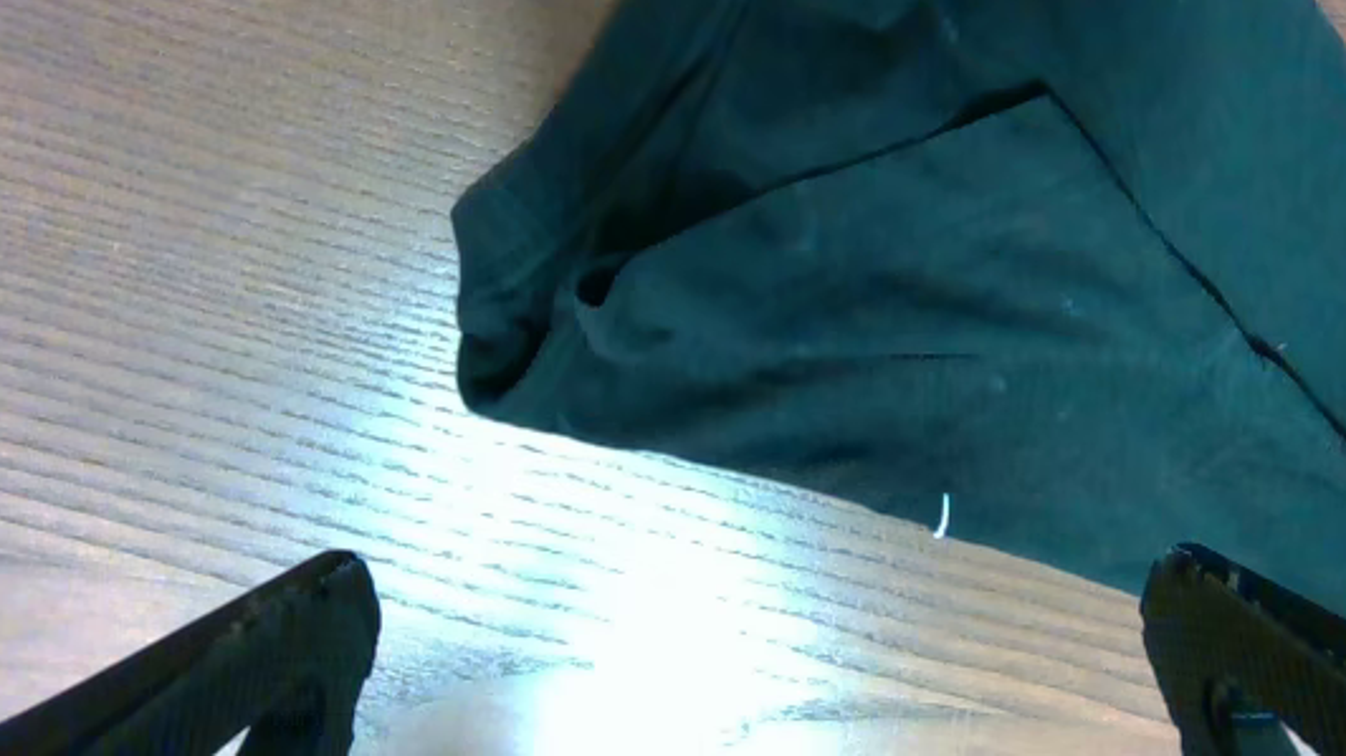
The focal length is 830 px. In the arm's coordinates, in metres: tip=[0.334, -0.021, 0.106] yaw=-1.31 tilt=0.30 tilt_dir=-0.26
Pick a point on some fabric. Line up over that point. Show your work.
Fabric: at (972, 216)
Spot straight below the gripper: (691, 345)
Gap right in the image ≈ 0.073 m
Gap up in the image ≈ 0.031 m
Image right, in the arm's axes = (cos(yaw), sin(yaw)) = (cos(-1.31), sin(-1.31)) = (0.258, -0.966)
Image up, in the arm's axes = (-sin(yaw), cos(yaw)) = (0.966, 0.258)
Move = gap right * image right + gap up * image up = 0.073 * (0.258, -0.966) + 0.031 * (0.966, 0.258) = (0.049, -0.063) m
New position = tip + move = (0.334, -0.021) + (0.049, -0.063) = (0.383, -0.084) m
Length of the move = sqrt(0.049^2 + (-0.063)^2) = 0.080 m
Lined up before moving (within 0.02 m)? 0.080 >= 0.02, so no
